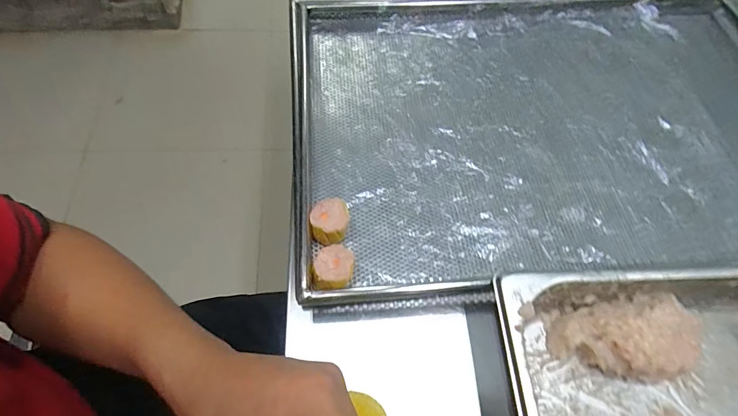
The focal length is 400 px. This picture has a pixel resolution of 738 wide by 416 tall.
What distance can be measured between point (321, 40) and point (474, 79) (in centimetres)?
21.2

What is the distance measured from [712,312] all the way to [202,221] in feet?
5.392

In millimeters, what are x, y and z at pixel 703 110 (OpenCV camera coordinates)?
(422, -124, 509)

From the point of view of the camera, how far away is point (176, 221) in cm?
167.4

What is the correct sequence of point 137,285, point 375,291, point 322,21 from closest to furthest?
point 137,285 → point 375,291 → point 322,21

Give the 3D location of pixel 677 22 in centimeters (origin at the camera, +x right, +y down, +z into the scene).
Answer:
(44.0, -26.5, 57.6)

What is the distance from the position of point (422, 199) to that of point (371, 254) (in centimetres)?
8.7

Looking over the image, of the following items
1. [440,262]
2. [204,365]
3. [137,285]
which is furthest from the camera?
[440,262]

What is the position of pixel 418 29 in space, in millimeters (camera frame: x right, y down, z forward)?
(69, -249, 562)

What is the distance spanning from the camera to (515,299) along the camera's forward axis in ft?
1.120

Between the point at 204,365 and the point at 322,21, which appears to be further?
the point at 322,21

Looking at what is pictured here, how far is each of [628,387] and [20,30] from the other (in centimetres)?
201.7

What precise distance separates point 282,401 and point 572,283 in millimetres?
269

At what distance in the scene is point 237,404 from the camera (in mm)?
217

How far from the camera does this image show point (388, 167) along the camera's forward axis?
45.2 centimetres

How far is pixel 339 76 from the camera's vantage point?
0.520 meters

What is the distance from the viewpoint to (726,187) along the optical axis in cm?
45.3

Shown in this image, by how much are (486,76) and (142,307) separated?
0.464 meters

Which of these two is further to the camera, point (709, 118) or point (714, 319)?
point (709, 118)

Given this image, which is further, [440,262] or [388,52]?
[388,52]

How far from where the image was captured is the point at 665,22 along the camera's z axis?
1.888ft

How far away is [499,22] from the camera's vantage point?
1.868 feet

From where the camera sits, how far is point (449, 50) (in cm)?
54.8
